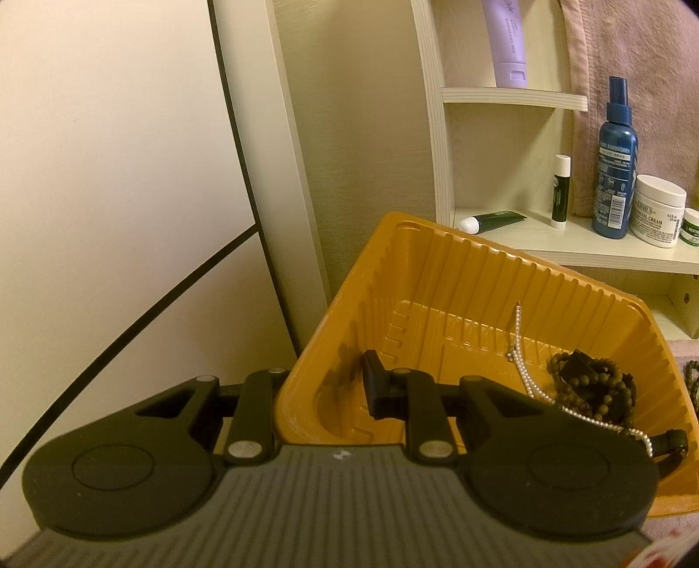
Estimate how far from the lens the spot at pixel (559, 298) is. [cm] About 20.2 cm.
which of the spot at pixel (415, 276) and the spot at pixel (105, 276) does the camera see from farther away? The spot at pixel (105, 276) is more distant.
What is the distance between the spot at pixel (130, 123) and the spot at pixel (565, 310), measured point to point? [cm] Close to 60.7 cm.
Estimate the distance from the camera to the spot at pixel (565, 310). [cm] Depth: 20.2 cm.
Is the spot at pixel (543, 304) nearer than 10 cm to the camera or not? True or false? False.
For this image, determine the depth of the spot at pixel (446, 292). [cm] Roughly 24.5 cm from the viewpoint.
